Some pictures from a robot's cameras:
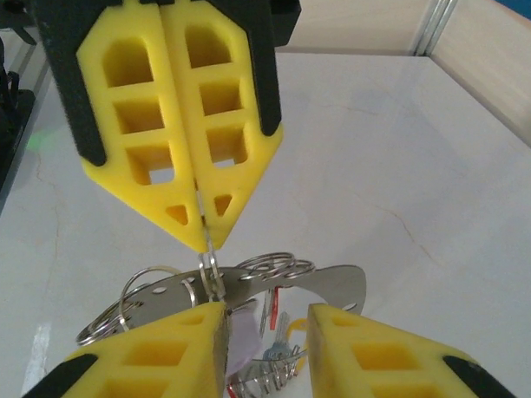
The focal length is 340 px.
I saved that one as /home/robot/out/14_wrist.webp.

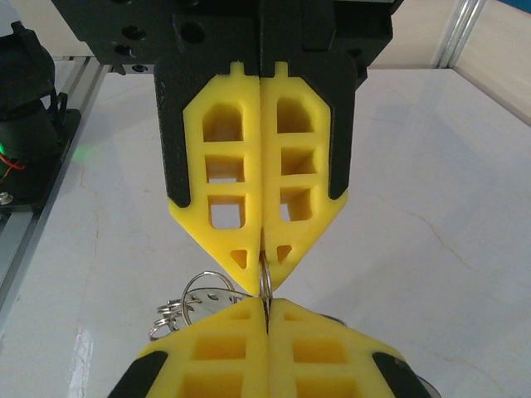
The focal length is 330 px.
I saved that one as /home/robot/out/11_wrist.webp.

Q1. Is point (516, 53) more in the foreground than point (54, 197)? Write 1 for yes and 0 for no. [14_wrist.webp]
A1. 0

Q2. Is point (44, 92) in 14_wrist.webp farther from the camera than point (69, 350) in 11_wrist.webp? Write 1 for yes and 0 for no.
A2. 1

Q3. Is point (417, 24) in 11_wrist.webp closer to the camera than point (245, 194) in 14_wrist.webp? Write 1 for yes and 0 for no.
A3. 0

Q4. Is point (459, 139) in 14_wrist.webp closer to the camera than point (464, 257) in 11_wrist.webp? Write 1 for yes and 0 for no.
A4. 0

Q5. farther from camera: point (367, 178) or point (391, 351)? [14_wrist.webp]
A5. Point (367, 178).

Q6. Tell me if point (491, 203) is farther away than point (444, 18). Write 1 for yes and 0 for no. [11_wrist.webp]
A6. 0

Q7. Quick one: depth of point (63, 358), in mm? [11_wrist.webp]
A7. 244mm.

